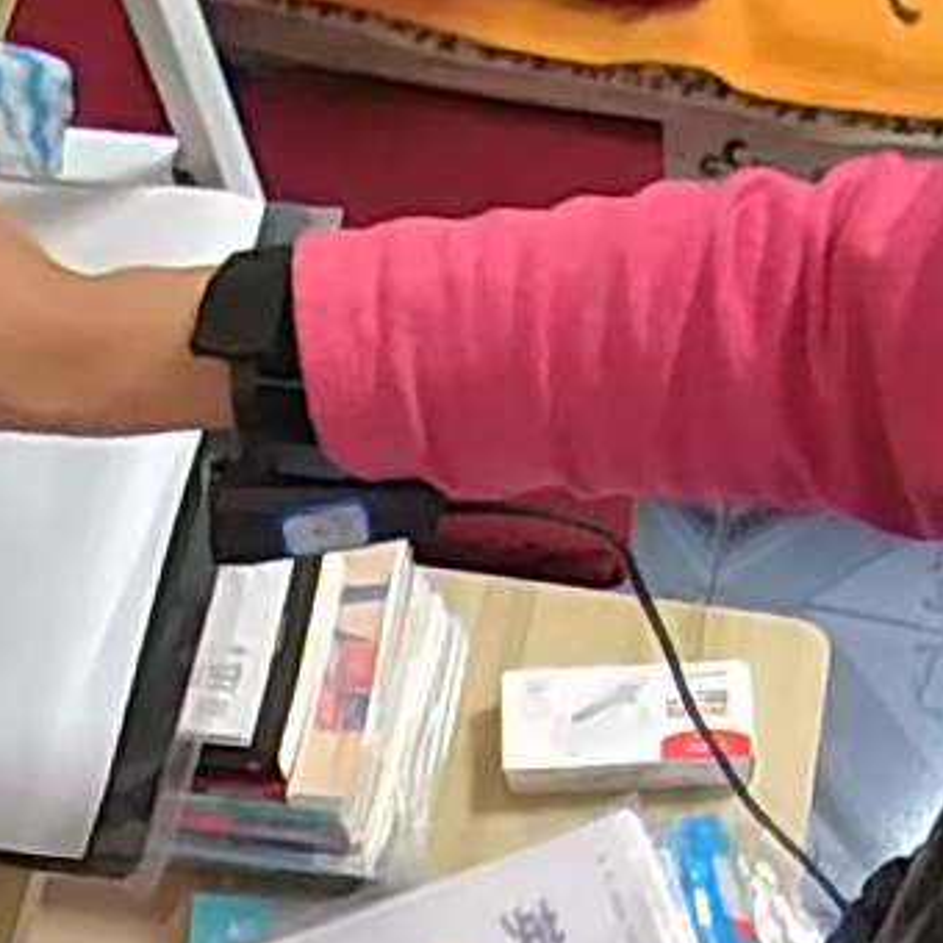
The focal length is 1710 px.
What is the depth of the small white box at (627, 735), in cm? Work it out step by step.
Opposite edges: (500, 730), (755, 724)
Actual size ≈ 16.2 cm
Apparent size = √((755 − 500)² + (730 − 724)²) = 255 px
Depth = focal length × actual size ÷ apparent size = 1710 × 16.2 ÷ 255 = 108.6 cm
